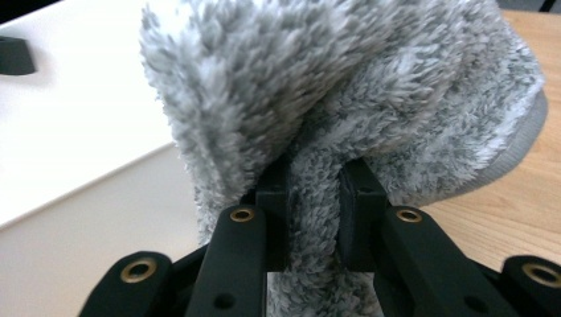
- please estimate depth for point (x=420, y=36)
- 70 mm or so.
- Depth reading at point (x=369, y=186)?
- The depth is 74 mm.
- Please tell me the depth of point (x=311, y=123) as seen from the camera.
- It's about 82 mm away.
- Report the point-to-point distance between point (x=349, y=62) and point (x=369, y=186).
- Roughly 31 mm in a straight line.
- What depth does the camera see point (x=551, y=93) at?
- Roughly 244 mm.
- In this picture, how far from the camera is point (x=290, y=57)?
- The camera is 63 mm from point (x=290, y=57).
